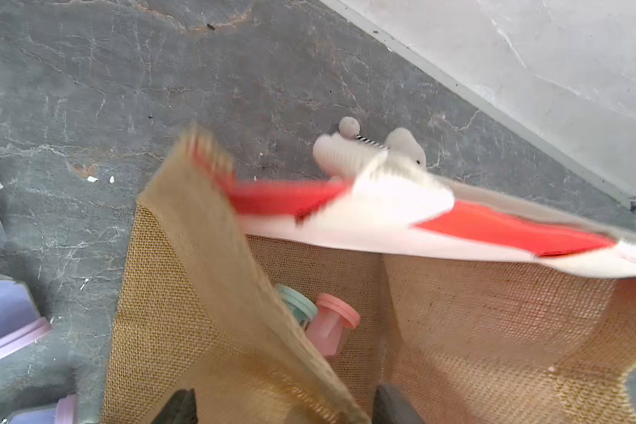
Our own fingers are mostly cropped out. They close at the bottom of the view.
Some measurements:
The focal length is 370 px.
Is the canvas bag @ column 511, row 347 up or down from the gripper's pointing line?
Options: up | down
down
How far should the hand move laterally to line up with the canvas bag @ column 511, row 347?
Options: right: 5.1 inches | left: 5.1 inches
right: 5.1 inches
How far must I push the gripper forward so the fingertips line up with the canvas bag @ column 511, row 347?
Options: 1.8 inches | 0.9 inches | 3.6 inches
3.6 inches
